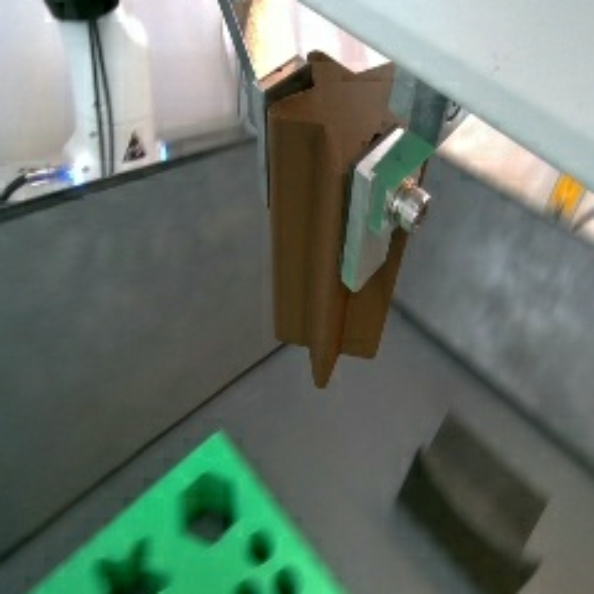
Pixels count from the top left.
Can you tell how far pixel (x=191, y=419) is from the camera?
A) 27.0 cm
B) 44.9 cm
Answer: B
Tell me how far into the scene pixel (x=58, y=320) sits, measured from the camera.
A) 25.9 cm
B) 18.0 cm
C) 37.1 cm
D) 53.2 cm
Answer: C
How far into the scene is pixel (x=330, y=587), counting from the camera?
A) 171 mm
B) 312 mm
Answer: B
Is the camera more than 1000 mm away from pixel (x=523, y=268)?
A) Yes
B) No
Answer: B
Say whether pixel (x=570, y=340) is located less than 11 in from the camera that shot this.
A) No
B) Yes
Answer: A
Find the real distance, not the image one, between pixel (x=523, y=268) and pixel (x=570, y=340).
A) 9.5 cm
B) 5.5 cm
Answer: A
